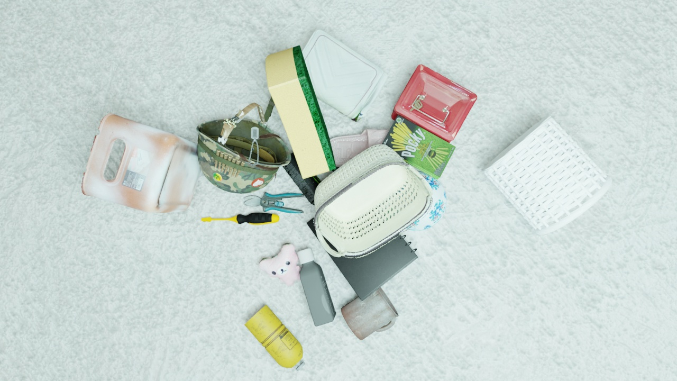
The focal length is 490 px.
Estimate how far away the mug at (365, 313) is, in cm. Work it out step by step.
Edges: (348, 326), (392, 304)
Actual span ≈ 11.5 cm
Apparent span = √((392 - 348)² + (326 - 304)²) = 49 px
Distance = focal length × actual span / apparent span = 490 × 11.5 / 49 = 115.0 cm
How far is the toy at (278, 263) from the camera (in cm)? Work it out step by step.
Edges: (261, 269), (294, 246)
Actual span ≈ 9.6 cm
Apparent span = √((294 - 261)² + (269 - 246)²) = 40 px
Distance = focal length × actual span / apparent span = 490 × 9.6 / 40 = 117.6 cm
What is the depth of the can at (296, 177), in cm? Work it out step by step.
Edges: (284, 166), (314, 203)
Actual span ≈ 11.4 cm
Apparent span = √((314 - 284)² + (203 - 166)²) = 48 px
Distance = focal length × actual span / apparent span = 490 × 11.4 / 48 = 116.4 cm
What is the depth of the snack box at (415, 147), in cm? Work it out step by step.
Edges: (388, 130), (447, 163)
Actual span ≈ 15.1 cm
Apparent span = √((447 - 388)² + (163 - 130)²) = 68 px
Distance = focal length × actual span / apparent span = 490 × 15.1 / 68 = 108.8 cm
